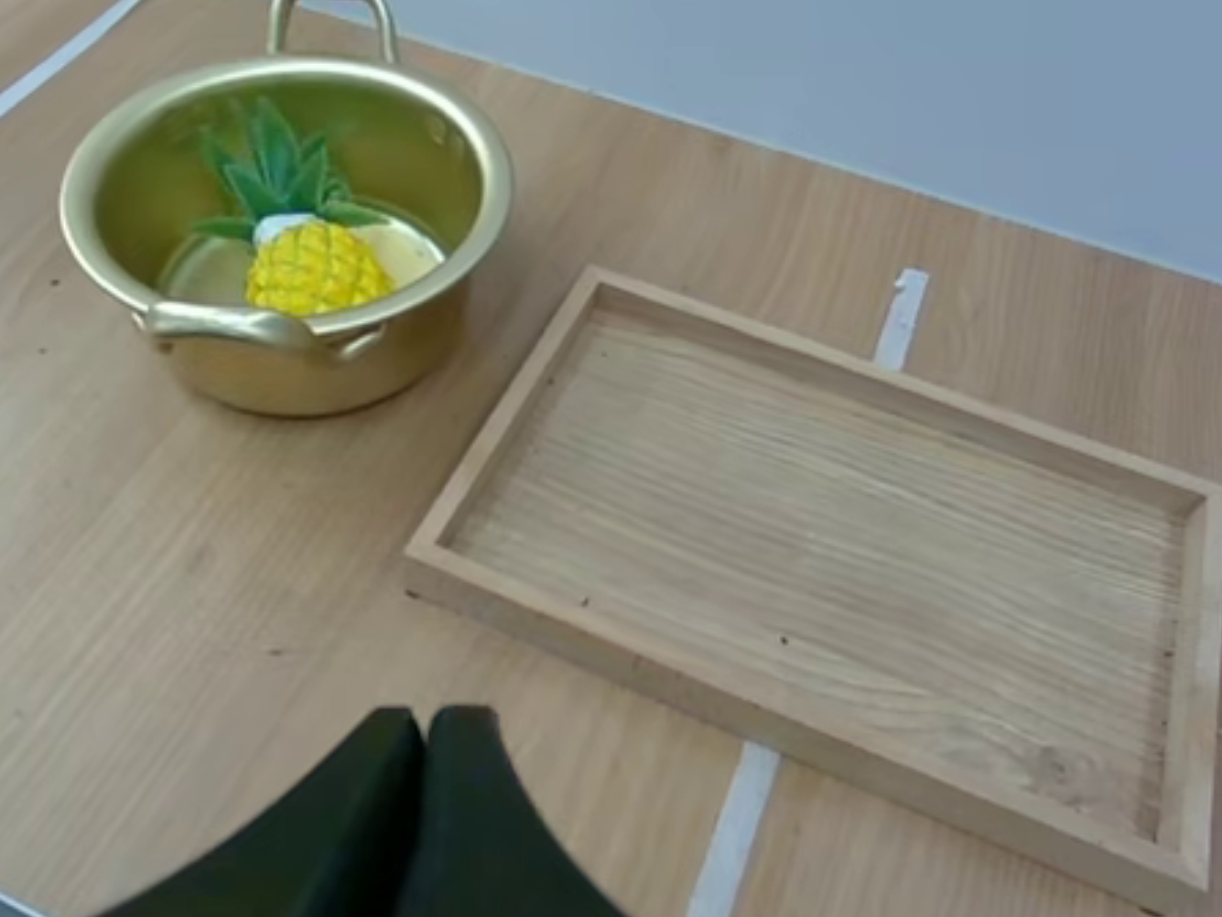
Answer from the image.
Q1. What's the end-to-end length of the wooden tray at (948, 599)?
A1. 25.8 cm

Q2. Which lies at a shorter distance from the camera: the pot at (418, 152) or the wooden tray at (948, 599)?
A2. The wooden tray

